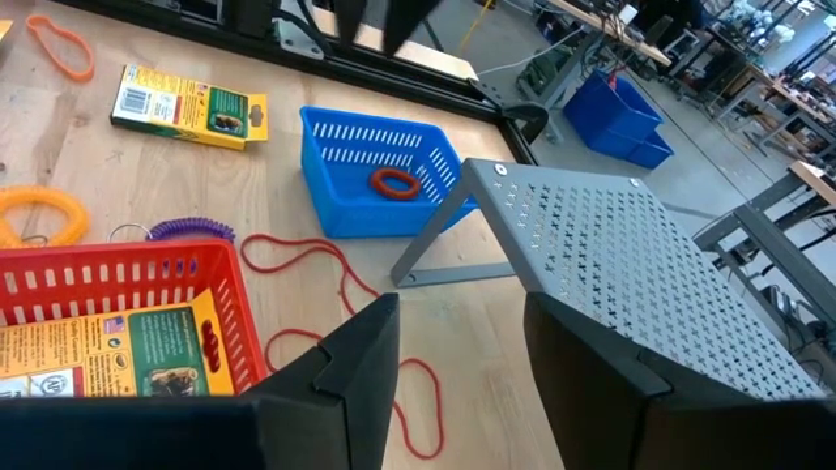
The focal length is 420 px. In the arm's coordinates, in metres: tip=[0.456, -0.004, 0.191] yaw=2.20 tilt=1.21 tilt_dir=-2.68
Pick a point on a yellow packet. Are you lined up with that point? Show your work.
Yellow packet: pixel (131, 342)
Spot straight below the gripper: below the image
Gap right in the image ≈ -0.110 m
Gap up in the image ≈ 0.059 m
Image right, in the arm's axes = (cos(yaw), sin(yaw)) = (cos(2.20), sin(2.20)) = (-0.589, 0.808)
Image up, in the arm's axes = (-sin(yaw), cos(yaw)) = (-0.808, -0.589)
Move = gap right * image right + gap up * image up = -0.110 * (-0.589, 0.808) + 0.059 * (-0.808, -0.589) = (0.017, -0.124) m
Goal = tip + move = (0.456, -0.004) + (0.017, -0.124) = (0.473, -0.128) m
Distance to move = sqrt(0.017^2 + (-0.124)^2) = 0.125 m
Lined up (within 0.02 m)? 0.125 >= 0.02, so no
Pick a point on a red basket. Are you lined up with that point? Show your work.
Red basket: pixel (124, 282)
Spot straight below the gripper: below the image
Gap right in the image ≈ -0.123 m
Gap up in the image ≈ 0.082 m
Image right, in the arm's axes = (cos(yaw), sin(yaw)) = (cos(2.20), sin(2.20)) = (-0.589, 0.808)
Image up, in the arm's axes = (-sin(yaw), cos(yaw)) = (-0.808, -0.589)
Move = gap right * image right + gap up * image up = -0.123 * (-0.589, 0.808) + 0.082 * (-0.808, -0.589) = (0.006, -0.148) m
Goal = tip + move = (0.456, -0.004) + (0.006, -0.148) = (0.462, -0.152) m
Distance to move = sqrt(0.006^2 + (-0.148)^2) = 0.148 m
Lined up (within 0.02 m)? 0.148 >= 0.02, so no
